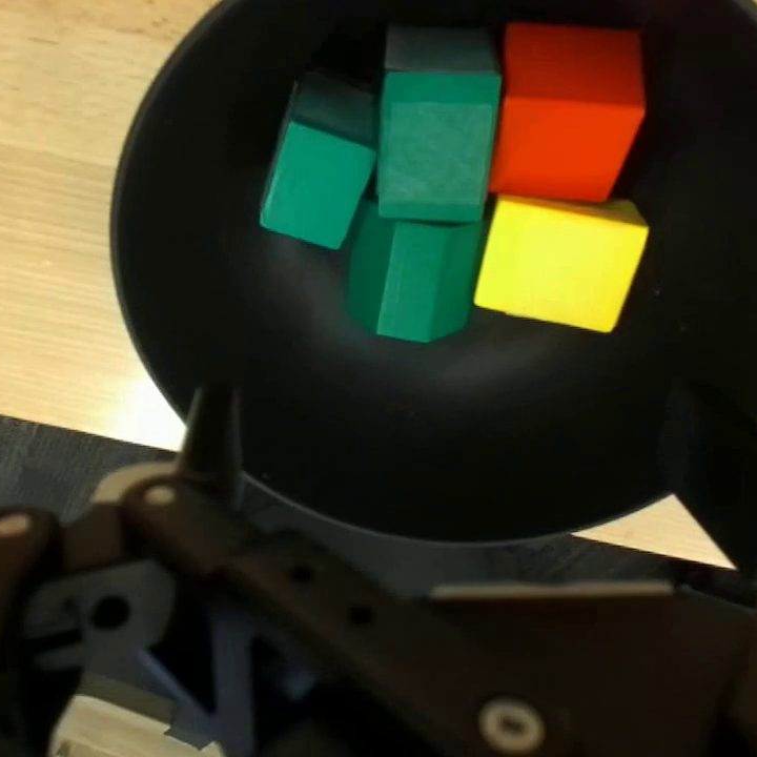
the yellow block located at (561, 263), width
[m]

About 0.040 m.

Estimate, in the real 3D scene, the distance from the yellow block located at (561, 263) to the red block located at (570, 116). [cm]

Somewhere around 3.9 cm.

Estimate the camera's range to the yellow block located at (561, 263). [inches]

8.2 in or so.

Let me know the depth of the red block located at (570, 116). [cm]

Maybe 18.6 cm.

